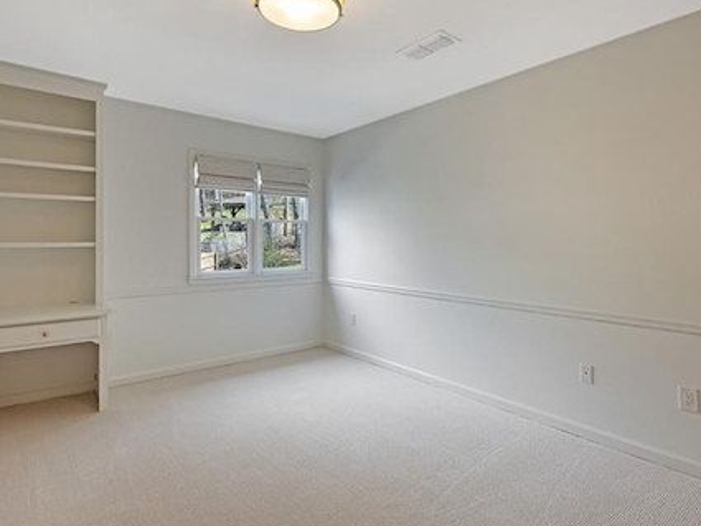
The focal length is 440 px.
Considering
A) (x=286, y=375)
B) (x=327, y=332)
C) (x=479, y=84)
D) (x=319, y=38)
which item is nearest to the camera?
(x=319, y=38)

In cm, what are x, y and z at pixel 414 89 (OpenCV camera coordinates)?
(52, -139, 348)

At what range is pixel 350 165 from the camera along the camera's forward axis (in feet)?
15.5

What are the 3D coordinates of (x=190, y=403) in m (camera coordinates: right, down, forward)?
(-1.23, 1.07, 3.43)

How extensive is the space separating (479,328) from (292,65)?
2403mm

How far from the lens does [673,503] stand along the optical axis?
213cm

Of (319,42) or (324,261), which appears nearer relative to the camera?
(319,42)

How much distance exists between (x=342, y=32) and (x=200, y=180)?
223 centimetres

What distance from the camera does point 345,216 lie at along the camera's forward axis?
482 cm

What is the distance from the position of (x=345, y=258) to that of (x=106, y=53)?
2.84 meters

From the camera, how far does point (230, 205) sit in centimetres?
451

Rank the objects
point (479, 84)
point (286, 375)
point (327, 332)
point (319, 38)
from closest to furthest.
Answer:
point (319, 38)
point (479, 84)
point (286, 375)
point (327, 332)

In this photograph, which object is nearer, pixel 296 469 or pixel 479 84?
pixel 296 469

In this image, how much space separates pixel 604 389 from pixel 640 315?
53 cm

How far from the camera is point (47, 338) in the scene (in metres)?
3.05

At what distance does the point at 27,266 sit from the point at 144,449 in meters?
1.78

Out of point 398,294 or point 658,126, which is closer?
point 658,126

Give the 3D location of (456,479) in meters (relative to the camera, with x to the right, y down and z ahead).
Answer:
(0.57, 1.15, 2.37)

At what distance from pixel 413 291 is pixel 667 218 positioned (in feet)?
6.77

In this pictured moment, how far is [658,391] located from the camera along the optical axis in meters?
2.51

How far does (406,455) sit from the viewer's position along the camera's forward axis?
103 inches

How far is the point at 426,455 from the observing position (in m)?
2.62

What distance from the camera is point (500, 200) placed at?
331 centimetres
